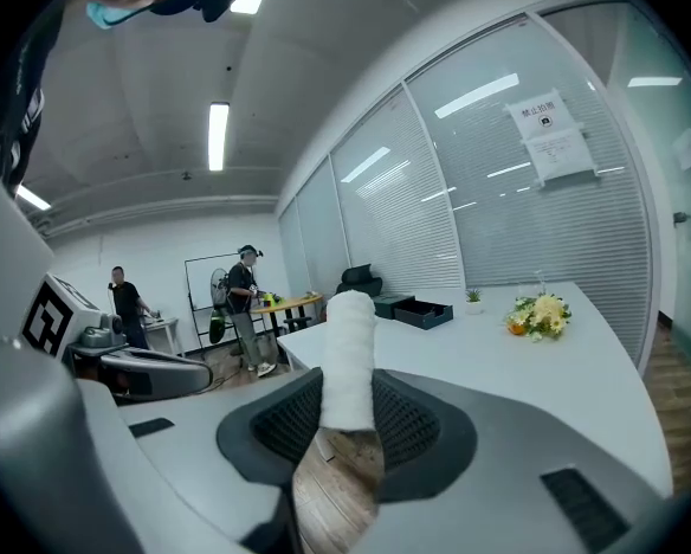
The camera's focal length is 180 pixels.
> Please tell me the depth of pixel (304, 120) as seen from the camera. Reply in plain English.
The camera's distance to pixel (304, 120) comes out to 2.25 meters.
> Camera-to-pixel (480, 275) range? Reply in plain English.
The depth of pixel (480, 275) is 0.93 meters.
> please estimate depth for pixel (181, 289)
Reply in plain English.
The camera sees pixel (181, 289) at a depth of 2.72 meters.
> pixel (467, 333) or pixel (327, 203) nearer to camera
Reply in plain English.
Of pixel (467, 333) and pixel (327, 203), nearest the camera position is pixel (467, 333).
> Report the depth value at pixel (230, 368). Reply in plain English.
Pixel (230, 368) lies at roughly 2.09 meters from the camera.
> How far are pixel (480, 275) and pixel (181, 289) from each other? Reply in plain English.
Between pixel (480, 275) and pixel (181, 289), the distance is 4.33 meters.
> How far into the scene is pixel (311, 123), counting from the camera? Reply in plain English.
The camera sees pixel (311, 123) at a depth of 2.11 meters.
